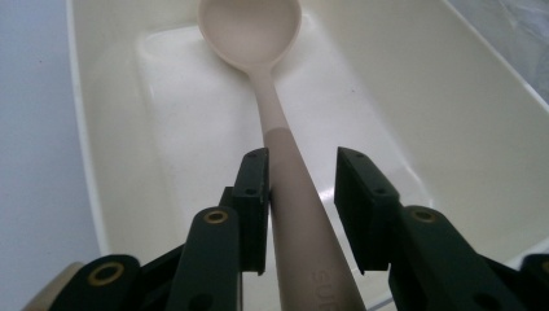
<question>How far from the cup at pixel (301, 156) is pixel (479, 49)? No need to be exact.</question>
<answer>I'd need a view that shows the cup, and this one doesn't.</answer>
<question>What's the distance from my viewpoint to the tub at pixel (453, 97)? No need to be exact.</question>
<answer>18 cm</answer>
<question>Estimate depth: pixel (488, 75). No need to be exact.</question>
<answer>16 cm</answer>
